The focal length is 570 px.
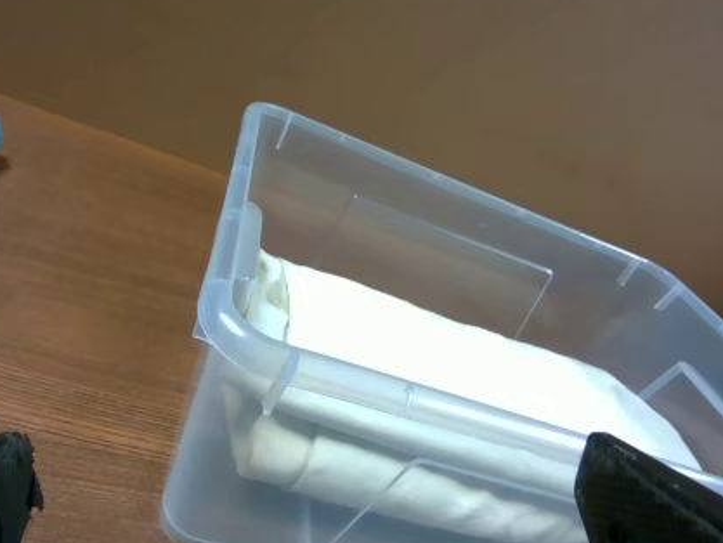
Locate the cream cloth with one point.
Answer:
[448,356]

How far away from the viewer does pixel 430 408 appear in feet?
0.641

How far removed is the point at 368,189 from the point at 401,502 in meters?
0.253

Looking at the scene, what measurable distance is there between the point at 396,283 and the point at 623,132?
1.138ft

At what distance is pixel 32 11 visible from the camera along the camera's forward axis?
48.3 cm

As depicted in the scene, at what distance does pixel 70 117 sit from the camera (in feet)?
1.769

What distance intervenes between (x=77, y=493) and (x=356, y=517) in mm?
127

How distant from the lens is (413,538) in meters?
0.254

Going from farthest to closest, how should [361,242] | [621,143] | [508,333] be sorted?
1. [621,143]
2. [508,333]
3. [361,242]

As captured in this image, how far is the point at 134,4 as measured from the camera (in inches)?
19.47

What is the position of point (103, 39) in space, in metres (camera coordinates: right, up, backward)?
(-0.244, 0.220, -0.506)

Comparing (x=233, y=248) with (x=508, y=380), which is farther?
(x=508, y=380)

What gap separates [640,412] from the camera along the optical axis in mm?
433

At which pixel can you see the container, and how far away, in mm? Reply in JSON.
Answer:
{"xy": [448, 228], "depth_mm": 459}

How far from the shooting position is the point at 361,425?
7.78 inches

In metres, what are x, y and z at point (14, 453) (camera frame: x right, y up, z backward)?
(-0.055, -0.029, -0.085)

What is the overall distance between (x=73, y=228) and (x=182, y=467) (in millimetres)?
252

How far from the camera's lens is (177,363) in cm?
34.0

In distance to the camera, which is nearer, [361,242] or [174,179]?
[361,242]
